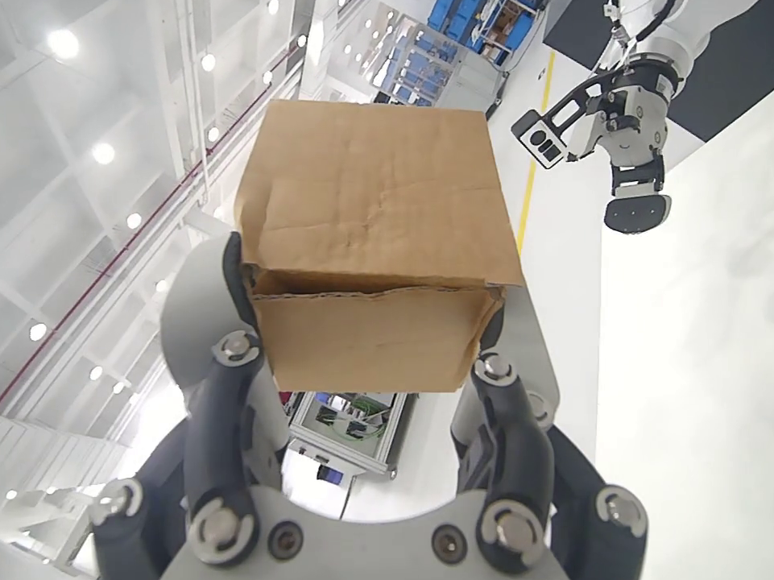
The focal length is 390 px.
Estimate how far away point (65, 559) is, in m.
6.909
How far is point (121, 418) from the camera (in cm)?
810.0
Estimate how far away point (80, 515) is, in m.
7.324
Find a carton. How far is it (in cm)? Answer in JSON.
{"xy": [379, 206], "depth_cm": 10.8}
